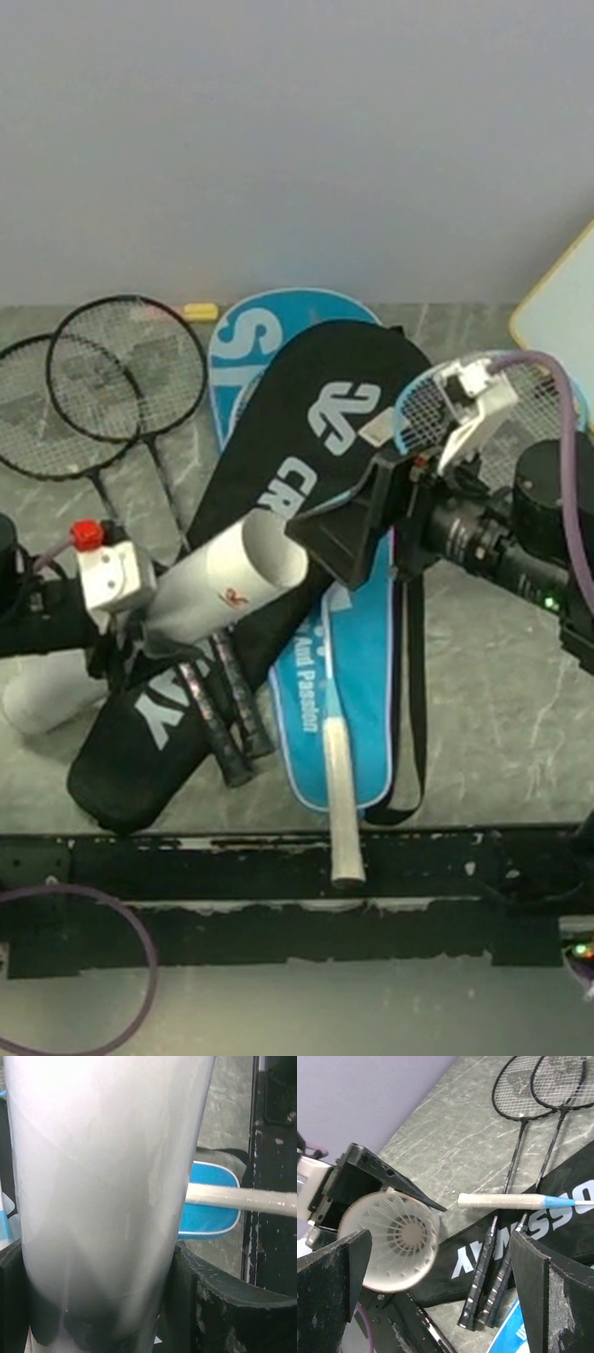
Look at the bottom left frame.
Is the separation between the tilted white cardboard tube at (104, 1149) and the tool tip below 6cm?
No
